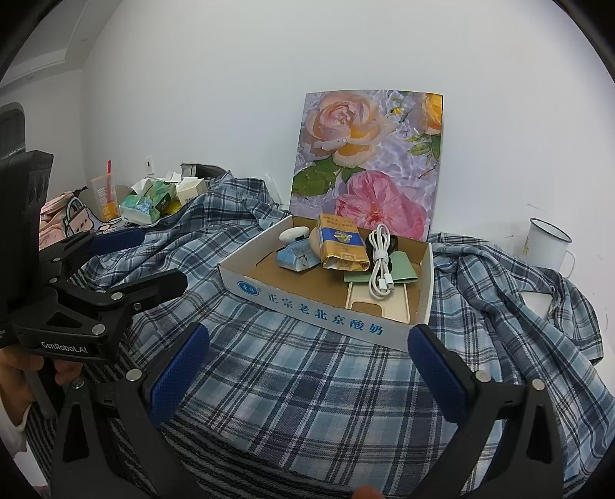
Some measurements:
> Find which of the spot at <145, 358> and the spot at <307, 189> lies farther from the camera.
spot at <307, 189>
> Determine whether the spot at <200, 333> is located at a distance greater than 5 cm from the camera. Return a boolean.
True
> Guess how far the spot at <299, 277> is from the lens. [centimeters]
31.8
